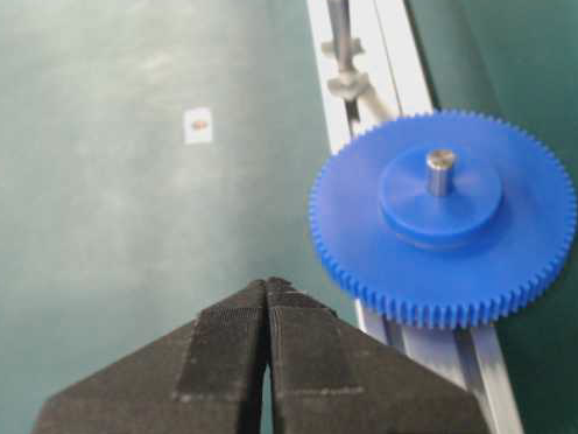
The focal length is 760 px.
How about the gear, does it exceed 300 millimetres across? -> no
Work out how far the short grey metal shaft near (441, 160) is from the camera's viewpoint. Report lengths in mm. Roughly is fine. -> 318 millimetres
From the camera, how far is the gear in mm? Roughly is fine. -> 319 millimetres
